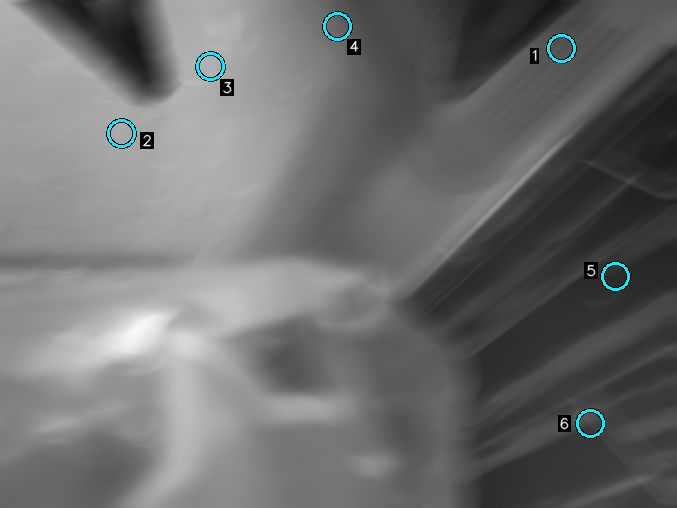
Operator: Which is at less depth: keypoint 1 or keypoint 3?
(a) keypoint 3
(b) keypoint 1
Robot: a
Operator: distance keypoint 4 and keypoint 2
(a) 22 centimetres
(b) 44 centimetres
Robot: a
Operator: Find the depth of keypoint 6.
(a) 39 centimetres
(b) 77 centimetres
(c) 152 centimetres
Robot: a
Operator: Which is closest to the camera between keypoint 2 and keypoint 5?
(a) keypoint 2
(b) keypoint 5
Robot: a
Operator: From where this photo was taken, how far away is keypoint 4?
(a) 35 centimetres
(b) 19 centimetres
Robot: b
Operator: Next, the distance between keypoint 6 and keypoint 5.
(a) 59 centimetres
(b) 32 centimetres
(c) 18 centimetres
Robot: c
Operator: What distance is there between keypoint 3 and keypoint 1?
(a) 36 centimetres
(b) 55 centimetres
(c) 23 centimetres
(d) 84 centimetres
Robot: a
